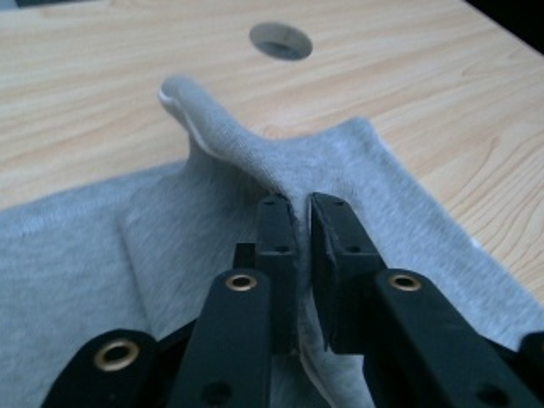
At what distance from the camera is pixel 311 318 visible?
95mm

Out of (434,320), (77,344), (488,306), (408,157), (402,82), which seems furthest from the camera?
(402,82)

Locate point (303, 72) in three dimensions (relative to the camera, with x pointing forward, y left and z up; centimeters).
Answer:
(26.7, -2.2, 9.5)

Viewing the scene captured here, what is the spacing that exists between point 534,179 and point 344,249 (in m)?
0.24

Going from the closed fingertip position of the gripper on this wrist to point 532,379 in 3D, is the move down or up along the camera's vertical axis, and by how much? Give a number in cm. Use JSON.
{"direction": "down", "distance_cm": 1.9}

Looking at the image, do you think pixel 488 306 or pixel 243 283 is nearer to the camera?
pixel 243 283

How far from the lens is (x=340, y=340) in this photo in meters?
0.08

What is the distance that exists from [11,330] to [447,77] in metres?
0.33

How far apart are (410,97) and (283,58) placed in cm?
9.9

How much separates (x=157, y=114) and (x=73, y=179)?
2.41 inches

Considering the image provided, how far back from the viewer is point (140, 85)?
0.735 ft

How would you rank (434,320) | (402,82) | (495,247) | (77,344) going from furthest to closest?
(402,82) → (495,247) → (77,344) → (434,320)

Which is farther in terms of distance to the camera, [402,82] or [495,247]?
[402,82]

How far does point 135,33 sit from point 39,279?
18.2cm

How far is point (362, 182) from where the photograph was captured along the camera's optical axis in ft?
0.71

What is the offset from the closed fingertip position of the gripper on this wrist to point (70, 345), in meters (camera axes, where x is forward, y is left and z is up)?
(0.023, 0.083, -0.046)

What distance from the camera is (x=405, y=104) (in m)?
0.27

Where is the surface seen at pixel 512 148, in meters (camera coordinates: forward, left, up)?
(0.267, -0.173, 0.040)

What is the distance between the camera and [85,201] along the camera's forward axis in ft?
0.56

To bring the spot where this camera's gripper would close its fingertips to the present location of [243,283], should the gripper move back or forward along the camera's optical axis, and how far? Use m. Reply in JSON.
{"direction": "back", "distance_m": 0.041}

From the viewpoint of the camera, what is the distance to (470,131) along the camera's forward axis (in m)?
0.27

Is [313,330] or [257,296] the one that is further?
[313,330]

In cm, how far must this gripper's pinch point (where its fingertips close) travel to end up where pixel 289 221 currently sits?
1.2

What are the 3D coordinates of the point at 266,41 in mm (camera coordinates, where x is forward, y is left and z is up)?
(282, 5, 124)

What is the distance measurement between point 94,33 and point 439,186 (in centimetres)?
24.5

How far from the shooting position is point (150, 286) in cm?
14.7

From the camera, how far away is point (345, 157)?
22.5cm
